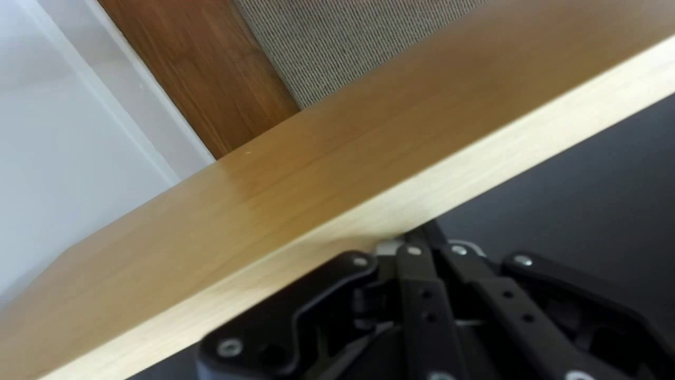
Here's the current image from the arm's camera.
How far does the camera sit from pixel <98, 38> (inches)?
25 in
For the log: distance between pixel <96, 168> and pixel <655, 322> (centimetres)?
52 cm
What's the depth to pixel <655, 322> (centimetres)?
9 cm
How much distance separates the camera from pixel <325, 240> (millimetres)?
139 mm
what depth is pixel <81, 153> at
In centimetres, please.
45 cm
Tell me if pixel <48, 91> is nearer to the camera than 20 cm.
Nope
